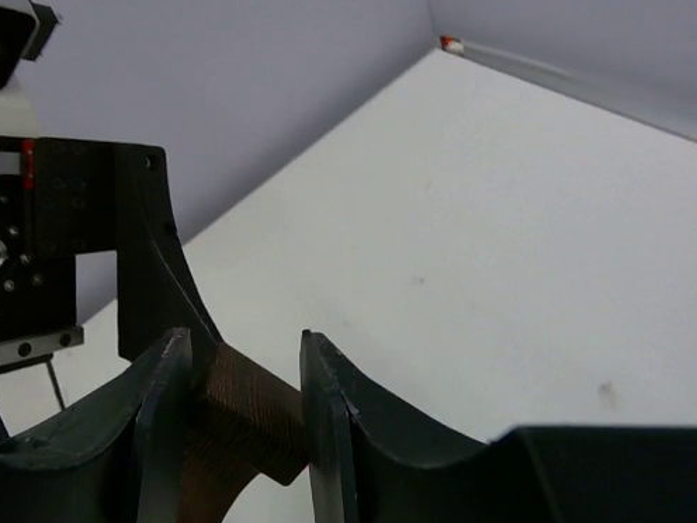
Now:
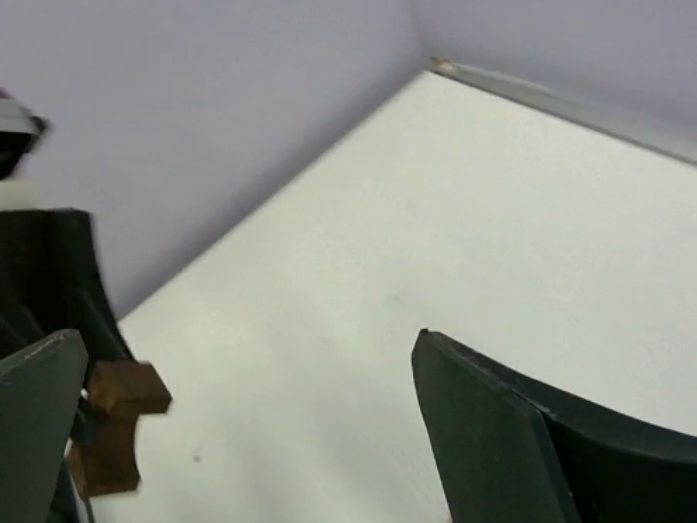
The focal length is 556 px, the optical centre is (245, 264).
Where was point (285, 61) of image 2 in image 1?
[295, 31]
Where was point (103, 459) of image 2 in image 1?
moved
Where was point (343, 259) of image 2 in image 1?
[358, 238]
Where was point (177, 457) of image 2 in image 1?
hidden
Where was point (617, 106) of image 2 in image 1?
[634, 88]
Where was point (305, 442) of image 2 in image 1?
hidden
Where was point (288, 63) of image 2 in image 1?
[297, 35]
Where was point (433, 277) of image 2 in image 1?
[456, 257]
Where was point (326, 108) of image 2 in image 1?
[331, 84]
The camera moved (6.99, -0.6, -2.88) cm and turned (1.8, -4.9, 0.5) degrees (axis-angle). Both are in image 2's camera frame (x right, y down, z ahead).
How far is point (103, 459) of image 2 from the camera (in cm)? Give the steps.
Match in image 1: it moved, so can't triangulate
Depth ≈ 25.9 cm
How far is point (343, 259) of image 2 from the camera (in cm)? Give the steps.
Match in image 1: (358, 238)
Lens distortion: small
Without the rotation = (358, 238) rotated by (-1.8, 4.9, -0.5) degrees = (408, 254)
Parallax in x = 408 - 343 = 65 px
Pixels from centre = 408 - 245 = 163 px
Depth = (focal length × move right - pixels from centre × move ahead) / parallax = (556 × 6.99 - 163 × (-2.88)) / 65 = (3886.44 - (-469.44)) / 65 = 4355.88 / 65 = 67.0 cm
